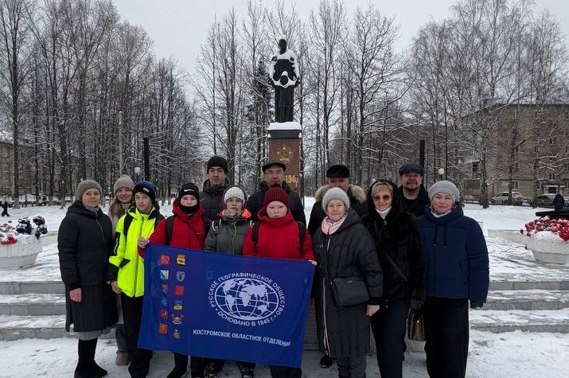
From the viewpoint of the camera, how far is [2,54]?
25.3m

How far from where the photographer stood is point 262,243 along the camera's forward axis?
304cm

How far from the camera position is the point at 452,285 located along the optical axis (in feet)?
8.95

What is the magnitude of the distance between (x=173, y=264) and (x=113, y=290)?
629 mm

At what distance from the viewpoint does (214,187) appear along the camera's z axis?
4145 millimetres

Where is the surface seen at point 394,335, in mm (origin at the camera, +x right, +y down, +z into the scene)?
(890, 1187, 2818)

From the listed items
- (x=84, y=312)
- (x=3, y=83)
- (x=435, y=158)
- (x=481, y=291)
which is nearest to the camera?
(x=481, y=291)

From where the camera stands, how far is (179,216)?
10.6 ft

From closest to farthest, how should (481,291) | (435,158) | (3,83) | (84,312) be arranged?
1. (481,291)
2. (84,312)
3. (3,83)
4. (435,158)

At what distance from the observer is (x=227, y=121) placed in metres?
24.6

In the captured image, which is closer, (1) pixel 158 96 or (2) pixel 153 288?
(2) pixel 153 288

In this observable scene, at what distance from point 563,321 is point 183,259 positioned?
4985 millimetres

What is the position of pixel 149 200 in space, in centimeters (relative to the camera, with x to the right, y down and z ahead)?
(-128, 11, 329)

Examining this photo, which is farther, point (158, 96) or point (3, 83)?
point (158, 96)

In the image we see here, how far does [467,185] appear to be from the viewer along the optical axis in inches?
2019

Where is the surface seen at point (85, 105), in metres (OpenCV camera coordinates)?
(-15.10, -6.34, 26.39)

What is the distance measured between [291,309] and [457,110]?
94.1 feet

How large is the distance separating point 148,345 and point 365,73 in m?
23.5

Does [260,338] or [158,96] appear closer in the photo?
[260,338]

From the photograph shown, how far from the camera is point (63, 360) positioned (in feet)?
12.4

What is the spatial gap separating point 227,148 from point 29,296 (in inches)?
780

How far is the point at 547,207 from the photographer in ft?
105

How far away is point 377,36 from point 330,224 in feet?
78.1
